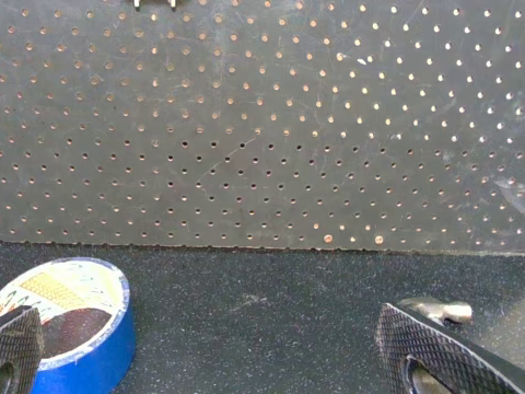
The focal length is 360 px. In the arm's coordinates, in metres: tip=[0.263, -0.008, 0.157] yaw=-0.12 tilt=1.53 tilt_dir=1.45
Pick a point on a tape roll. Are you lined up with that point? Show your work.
Tape roll: pixel (74, 288)
Spot straight below the gripper: below the image
Offset right in the image: about -0.102 m
Offset up in the image: about 0.131 m
Image right, in the arm's axes = (cos(yaw), sin(yaw)) = (cos(-0.12), sin(-0.12)) = (0.993, -0.120)
Image up, in the arm's axes = (-sin(yaw), cos(yaw)) = (0.120, 0.993)
Move = offset right * image right + offset up * image up = -0.102 * (0.993, -0.120) + 0.131 * (0.120, 0.993) = (-0.086, 0.142) m
New position = tip + move = (0.263, -0.008) + (-0.086, 0.142) = (0.177, 0.134) m
Length of the move = sqrt((-0.086)^2 + 0.142^2) = 0.166 m
Lined up (within 0.02 m)? 0.166 >= 0.02, so no
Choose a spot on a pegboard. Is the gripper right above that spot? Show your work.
Pegboard: pixel (271, 124)
Spot straight below the gripper: below the image
Offset right in the image: about 0.050 m
Offset up in the image: about 0.233 m
Image right, in the arm's axes = (cos(yaw), sin(yaw)) = (cos(-0.12), sin(-0.12)) = (0.993, -0.120)
Image up, in the arm's axes = (-sin(yaw), cos(yaw)) = (0.120, 0.993)
Move = offset right * image right + offset up * image up = 0.050 * (0.993, -0.120) + 0.233 * (0.120, 0.993) = (0.078, 0.225) m
New position = tip + move = (0.263, -0.008) + (0.078, 0.225) = (0.341, 0.217) m
Length of the move = sqrt(0.078^2 + 0.225^2) = 0.238 m
Lined up (within 0.02 m)? 0.238 >= 0.02, so no
